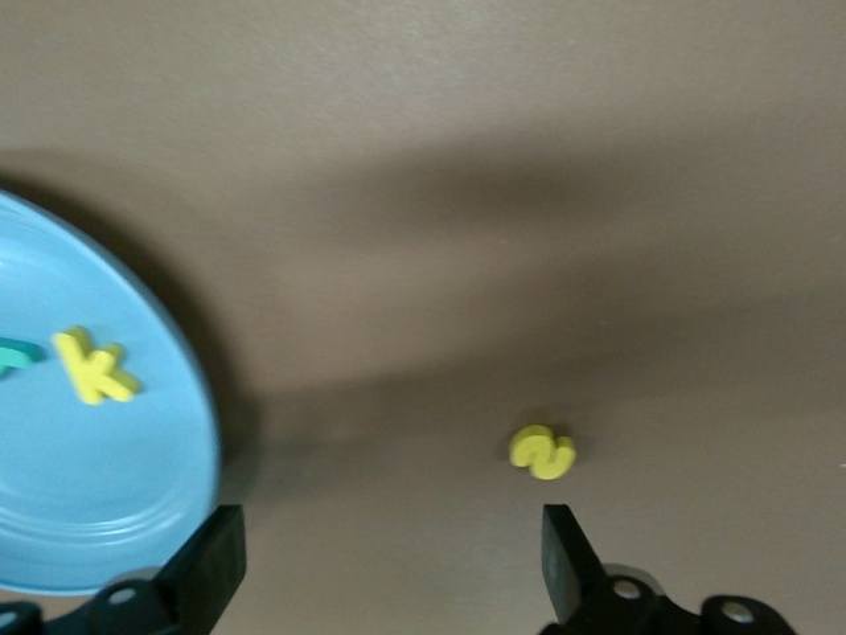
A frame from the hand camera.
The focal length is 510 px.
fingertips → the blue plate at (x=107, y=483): 6.2 inches
